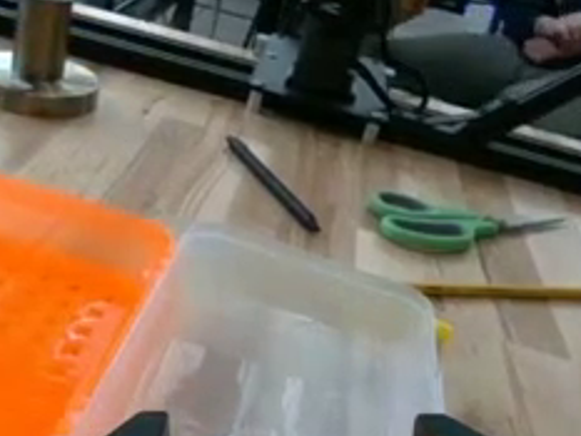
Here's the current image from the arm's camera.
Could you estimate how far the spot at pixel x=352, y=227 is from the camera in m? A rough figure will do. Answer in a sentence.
Along the camera's viewing axis, the spot at pixel x=352, y=227 is 0.57 meters out.
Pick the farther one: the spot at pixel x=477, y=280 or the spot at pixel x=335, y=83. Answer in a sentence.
Checking the spot at pixel x=477, y=280 against the spot at pixel x=335, y=83, the farther from the camera turns out to be the spot at pixel x=335, y=83.
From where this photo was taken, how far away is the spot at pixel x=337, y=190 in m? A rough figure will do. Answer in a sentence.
The z-distance from the camera to the spot at pixel x=337, y=190 is 0.62 meters.
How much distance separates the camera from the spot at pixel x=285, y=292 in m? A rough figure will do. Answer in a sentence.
Relative to the camera, the spot at pixel x=285, y=292 sits at a depth of 0.43 meters.
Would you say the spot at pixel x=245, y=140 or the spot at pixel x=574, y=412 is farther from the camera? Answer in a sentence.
Measured from the camera, the farther of the spot at pixel x=245, y=140 and the spot at pixel x=574, y=412 is the spot at pixel x=245, y=140.
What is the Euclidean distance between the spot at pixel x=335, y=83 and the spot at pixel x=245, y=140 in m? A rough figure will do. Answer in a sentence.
The real-world distance between the spot at pixel x=335, y=83 and the spot at pixel x=245, y=140 is approximately 0.12 meters.
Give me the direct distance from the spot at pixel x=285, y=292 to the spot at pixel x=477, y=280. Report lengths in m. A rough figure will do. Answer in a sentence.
The spot at pixel x=285, y=292 and the spot at pixel x=477, y=280 sit about 0.17 meters from each other.
